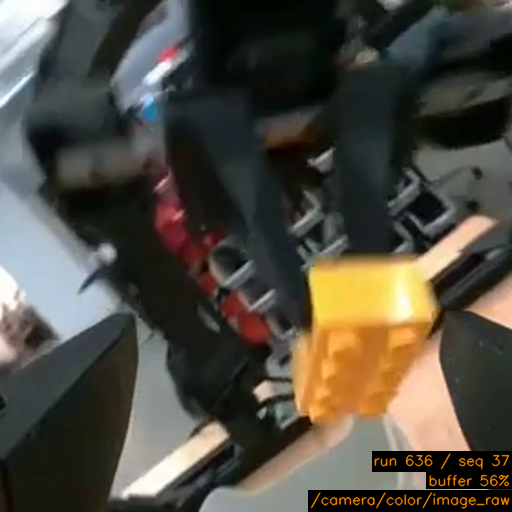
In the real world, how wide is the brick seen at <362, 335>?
3.5 centimeters.
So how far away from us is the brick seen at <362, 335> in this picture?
15.4 centimeters.
